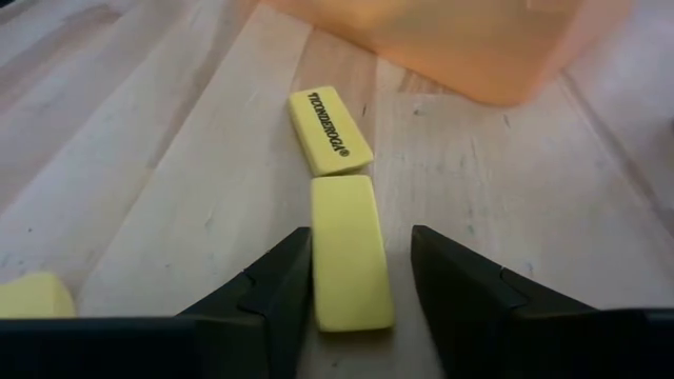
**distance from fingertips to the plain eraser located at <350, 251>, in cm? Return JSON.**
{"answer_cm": 1.1}

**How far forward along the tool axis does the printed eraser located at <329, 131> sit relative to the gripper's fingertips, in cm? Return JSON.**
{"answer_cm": 3.8}

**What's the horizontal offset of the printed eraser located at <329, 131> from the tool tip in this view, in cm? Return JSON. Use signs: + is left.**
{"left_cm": 1.3}

